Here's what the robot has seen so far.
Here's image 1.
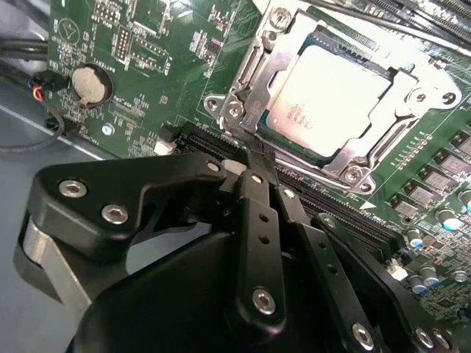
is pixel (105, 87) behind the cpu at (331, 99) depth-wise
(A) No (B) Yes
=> (B) Yes
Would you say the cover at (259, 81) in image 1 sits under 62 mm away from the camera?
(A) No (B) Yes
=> (A) No
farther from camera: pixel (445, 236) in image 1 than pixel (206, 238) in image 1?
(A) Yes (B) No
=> (A) Yes
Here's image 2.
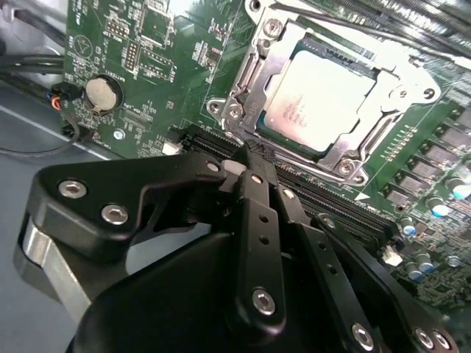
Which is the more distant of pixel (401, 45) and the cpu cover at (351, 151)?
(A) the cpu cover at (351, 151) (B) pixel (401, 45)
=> (A) the cpu cover at (351, 151)
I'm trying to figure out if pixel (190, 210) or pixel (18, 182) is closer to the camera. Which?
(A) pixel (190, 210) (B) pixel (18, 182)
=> (A) pixel (190, 210)
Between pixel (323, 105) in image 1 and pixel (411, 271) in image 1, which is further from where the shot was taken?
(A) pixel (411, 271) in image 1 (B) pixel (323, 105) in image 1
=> (A) pixel (411, 271) in image 1
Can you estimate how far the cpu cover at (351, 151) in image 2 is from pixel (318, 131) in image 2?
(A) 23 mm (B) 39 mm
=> (A) 23 mm
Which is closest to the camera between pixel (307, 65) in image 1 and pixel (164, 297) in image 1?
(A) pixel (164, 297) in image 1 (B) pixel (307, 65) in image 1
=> (A) pixel (164, 297) in image 1
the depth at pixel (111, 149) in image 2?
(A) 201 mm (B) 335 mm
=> (A) 201 mm
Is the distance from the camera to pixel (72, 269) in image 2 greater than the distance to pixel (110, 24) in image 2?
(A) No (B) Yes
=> (A) No
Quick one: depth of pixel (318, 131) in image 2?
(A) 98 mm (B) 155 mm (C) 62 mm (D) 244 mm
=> (B) 155 mm
